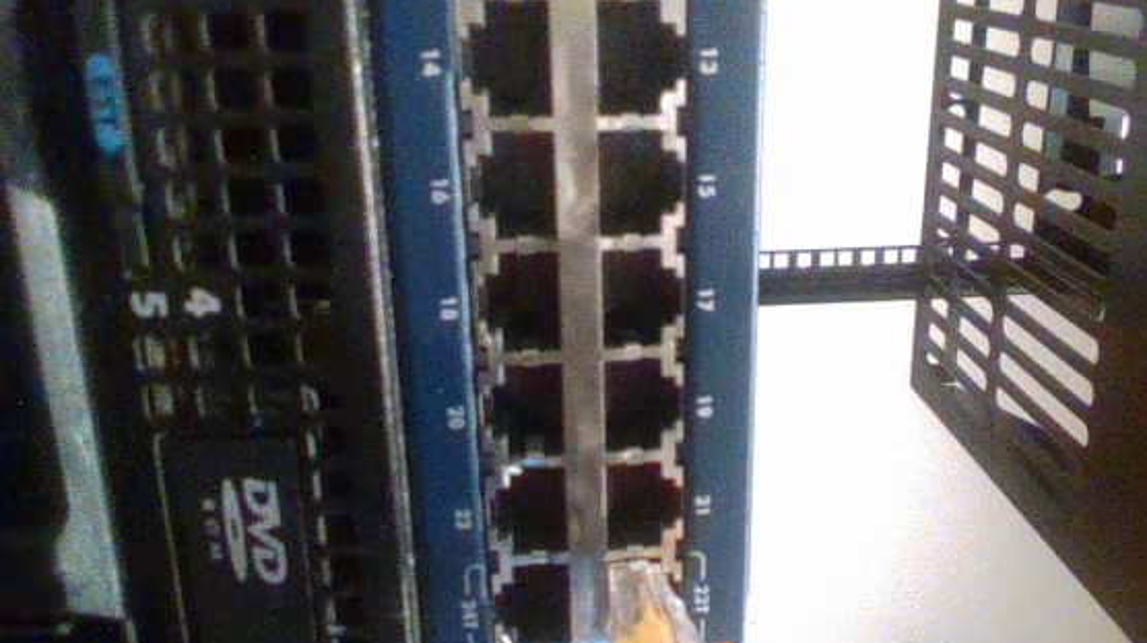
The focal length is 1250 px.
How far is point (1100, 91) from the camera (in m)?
0.407
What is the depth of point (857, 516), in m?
3.721
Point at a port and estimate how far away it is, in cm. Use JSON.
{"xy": [640, 174], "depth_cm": 14.9}
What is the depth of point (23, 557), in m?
0.140
